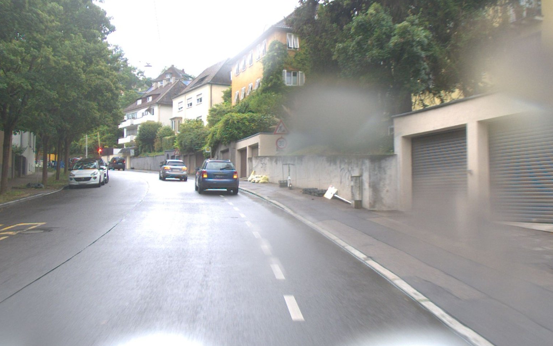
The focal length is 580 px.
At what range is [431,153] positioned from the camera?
53.7ft

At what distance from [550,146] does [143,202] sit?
12.7 meters

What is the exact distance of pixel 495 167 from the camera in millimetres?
13896

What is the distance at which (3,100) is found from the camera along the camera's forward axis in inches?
839

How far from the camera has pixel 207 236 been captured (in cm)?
1155

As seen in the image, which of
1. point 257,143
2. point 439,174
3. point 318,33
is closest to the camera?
point 439,174

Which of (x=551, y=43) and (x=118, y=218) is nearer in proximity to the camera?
(x=118, y=218)

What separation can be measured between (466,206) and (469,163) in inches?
49.6

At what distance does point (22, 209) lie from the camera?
58.9 feet

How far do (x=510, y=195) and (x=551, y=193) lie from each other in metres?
1.19

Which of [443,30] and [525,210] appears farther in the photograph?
[443,30]

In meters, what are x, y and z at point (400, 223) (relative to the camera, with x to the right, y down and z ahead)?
(2.91, 1.14, 13.76)

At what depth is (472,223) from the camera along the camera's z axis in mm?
13307

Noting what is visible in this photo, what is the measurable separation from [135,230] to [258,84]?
1817 inches

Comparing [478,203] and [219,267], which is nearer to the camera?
[219,267]

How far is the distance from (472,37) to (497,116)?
8726 mm

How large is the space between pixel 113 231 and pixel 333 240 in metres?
4.48

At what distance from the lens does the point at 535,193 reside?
12766mm

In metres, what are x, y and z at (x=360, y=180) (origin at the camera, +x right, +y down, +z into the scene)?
(2.59, 0.22, 17.97)

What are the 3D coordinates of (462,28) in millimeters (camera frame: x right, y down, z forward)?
(7210, -5355, 22566)

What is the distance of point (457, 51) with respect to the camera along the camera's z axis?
2313 cm

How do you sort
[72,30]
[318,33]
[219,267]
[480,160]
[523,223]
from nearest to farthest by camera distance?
[219,267] → [523,223] → [480,160] → [72,30] → [318,33]

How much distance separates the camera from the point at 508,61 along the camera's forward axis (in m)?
24.5
